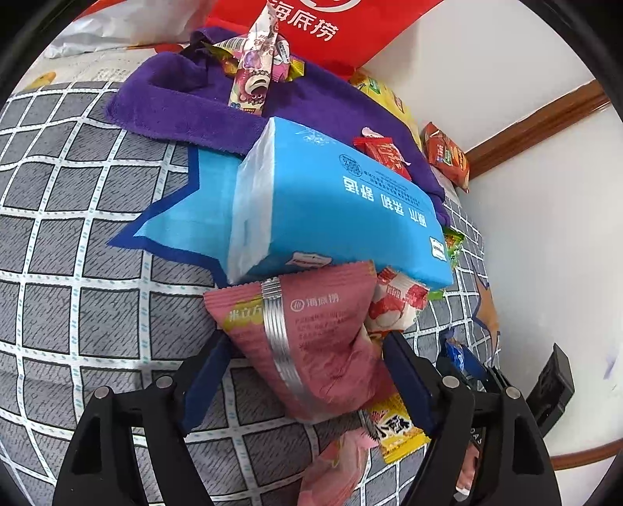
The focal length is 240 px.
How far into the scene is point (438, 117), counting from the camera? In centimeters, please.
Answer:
41.8 cm from the camera.
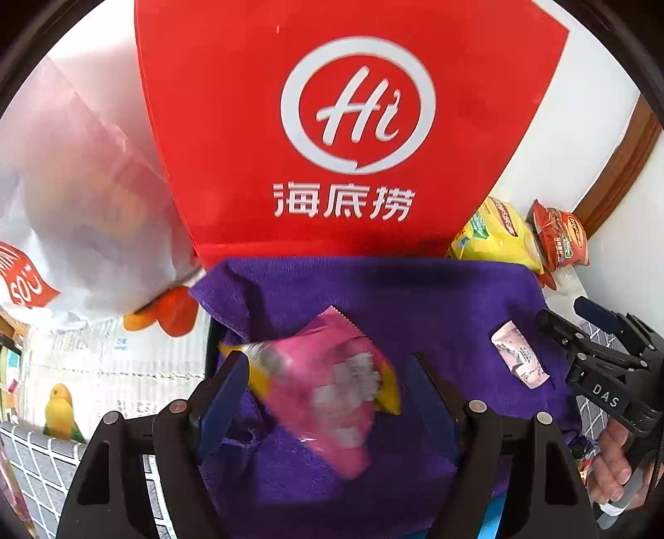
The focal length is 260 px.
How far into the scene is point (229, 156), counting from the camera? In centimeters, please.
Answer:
12.1 cm from the camera.
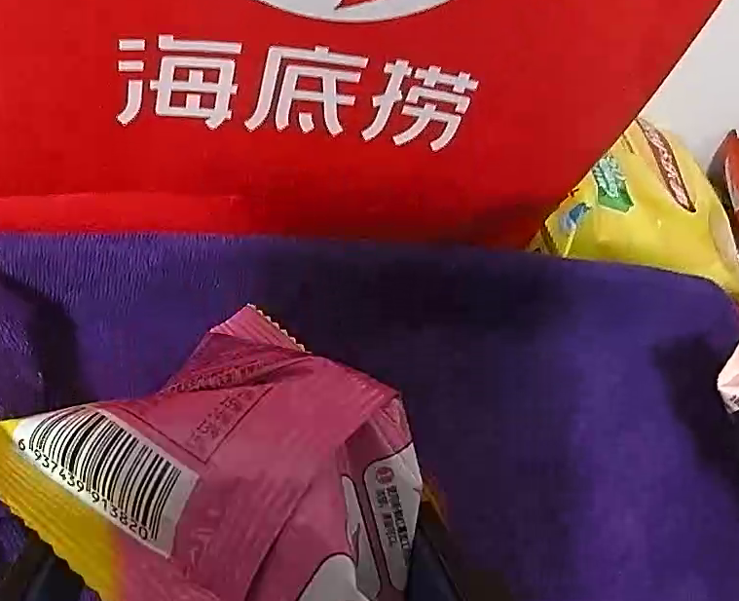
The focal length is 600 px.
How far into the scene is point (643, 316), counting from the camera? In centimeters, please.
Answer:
25.3 cm from the camera.
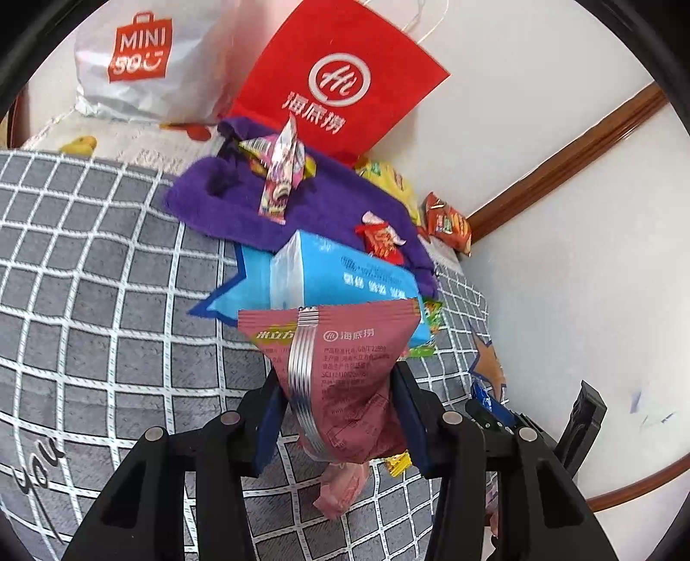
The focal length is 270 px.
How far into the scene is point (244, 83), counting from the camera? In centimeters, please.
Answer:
25.3 cm from the camera.
